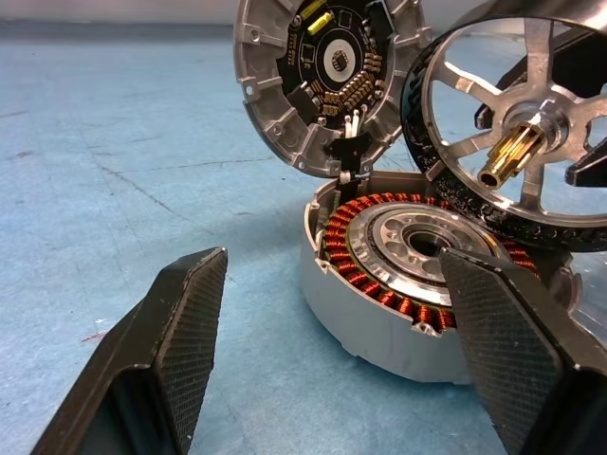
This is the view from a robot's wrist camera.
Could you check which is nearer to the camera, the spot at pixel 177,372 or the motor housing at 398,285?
That's the spot at pixel 177,372.

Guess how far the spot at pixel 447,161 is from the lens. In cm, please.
Somewhere near 14.6cm.

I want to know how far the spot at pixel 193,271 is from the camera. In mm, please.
83mm, roughly.

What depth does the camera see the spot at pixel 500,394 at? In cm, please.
I'd estimate 7.5cm.

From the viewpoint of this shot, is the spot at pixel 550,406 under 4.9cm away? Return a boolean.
False

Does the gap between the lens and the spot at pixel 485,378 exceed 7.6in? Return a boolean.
False

